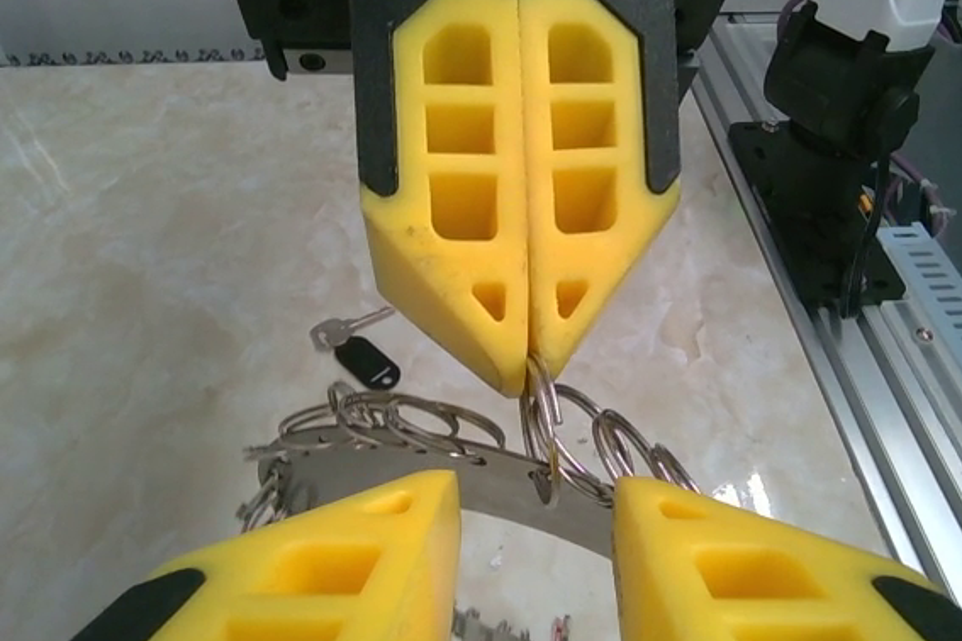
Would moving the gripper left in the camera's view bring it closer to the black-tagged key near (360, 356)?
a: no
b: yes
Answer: b: yes
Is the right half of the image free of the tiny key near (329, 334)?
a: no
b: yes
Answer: b: yes
